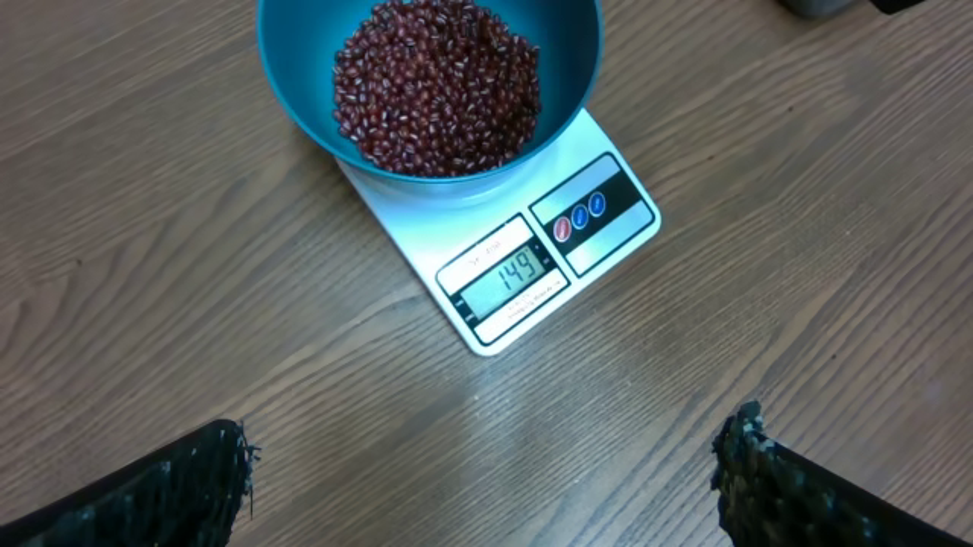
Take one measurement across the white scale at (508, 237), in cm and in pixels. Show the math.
True size ≈ 14.9 cm
Edges: (410, 263), (599, 129)
Size in pixels = √((599 - 410)² + (263 - 129)²) = 232 px
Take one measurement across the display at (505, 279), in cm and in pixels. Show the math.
True size ≈ 5.1 cm
Edges: (470, 306), (536, 257)
Size in pixels = √((536 - 470)² + (306 - 257)²) = 82 px
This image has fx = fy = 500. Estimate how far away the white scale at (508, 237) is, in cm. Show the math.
Distance = focal length × true size / size in pixels = 500 × 14.9 / 232 = 32.1 cm
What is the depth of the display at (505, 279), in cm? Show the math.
Distance = focal length × true size / size in pixels = 500 × 5.1 / 82 = 31.1 cm
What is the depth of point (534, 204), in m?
0.31
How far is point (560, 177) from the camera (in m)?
0.31
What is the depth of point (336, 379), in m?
0.30
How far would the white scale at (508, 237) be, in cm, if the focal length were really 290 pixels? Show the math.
Distance = focal length × true size / size in pixels = 290 × 14.9 / 232 = 18.6 cm
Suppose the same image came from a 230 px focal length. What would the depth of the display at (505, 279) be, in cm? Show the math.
Distance = focal length × true size / size in pixels = 230 × 5.1 / 82 = 14.3 cm
